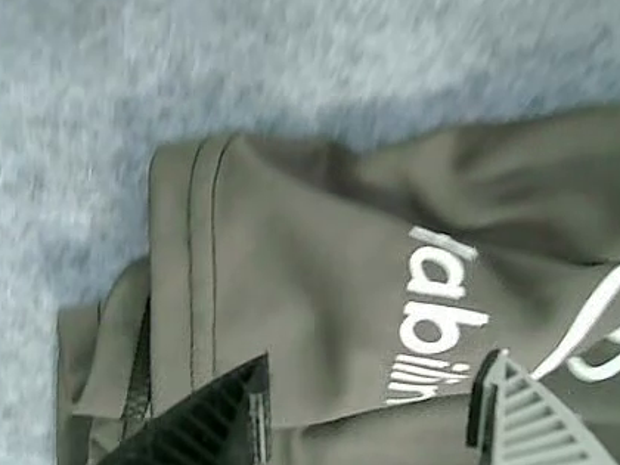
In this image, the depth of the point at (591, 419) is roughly 20.3 centimetres.
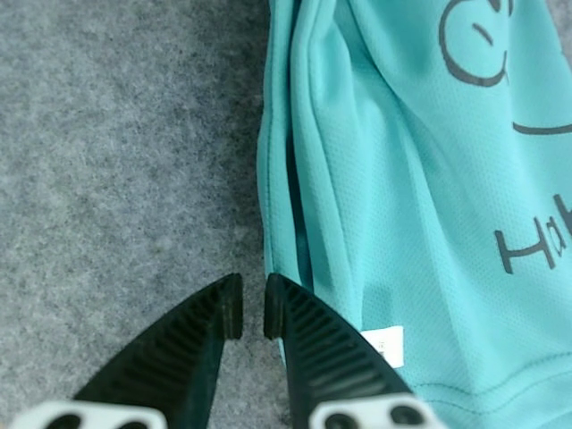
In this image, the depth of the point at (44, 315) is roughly 15.4 centimetres.
